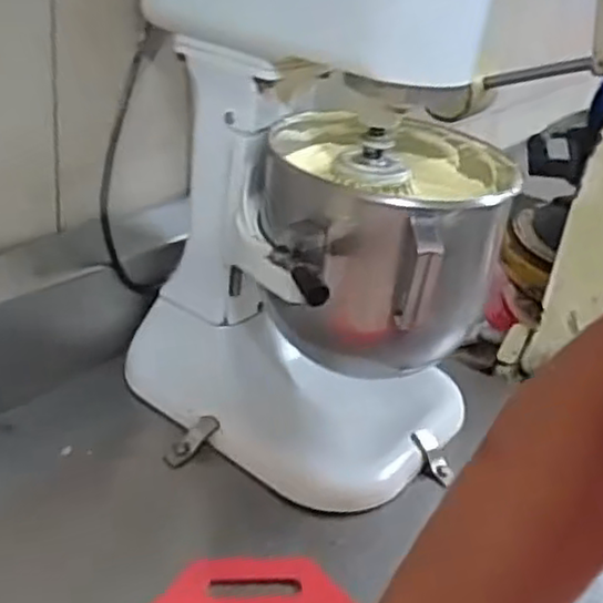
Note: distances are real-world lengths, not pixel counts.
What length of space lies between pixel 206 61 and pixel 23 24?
16.8cm

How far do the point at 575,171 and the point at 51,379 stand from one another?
785 millimetres

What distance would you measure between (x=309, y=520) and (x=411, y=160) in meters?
0.374

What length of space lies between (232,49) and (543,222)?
64.2 cm

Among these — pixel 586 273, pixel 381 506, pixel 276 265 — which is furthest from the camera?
pixel 586 273

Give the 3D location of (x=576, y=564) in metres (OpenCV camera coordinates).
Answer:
(0.122, 0.115, 0.345)

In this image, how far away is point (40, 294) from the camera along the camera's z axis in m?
0.800

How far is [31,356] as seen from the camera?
820 mm

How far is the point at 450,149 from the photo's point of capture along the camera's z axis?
0.794 meters

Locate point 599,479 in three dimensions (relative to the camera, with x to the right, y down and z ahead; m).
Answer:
(0.129, 0.076, 0.333)

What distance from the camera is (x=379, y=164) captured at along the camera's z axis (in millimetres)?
718

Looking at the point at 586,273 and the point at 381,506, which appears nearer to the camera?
the point at 381,506

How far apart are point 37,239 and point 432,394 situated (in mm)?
446

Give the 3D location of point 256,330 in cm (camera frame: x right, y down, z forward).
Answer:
(-4.8, 3.0, 85.9)

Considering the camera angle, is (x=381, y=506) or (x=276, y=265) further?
(x=381, y=506)

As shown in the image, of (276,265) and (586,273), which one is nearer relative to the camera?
(276,265)

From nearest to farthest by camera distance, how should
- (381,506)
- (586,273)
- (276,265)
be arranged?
(276,265) → (381,506) → (586,273)

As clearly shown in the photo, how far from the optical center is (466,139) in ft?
2.559

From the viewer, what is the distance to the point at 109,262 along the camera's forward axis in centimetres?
84.6

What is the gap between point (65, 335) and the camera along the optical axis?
2.762 ft

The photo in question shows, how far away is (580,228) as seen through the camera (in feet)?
3.002

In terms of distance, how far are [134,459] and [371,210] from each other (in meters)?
0.352

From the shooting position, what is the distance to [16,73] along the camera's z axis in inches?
28.23
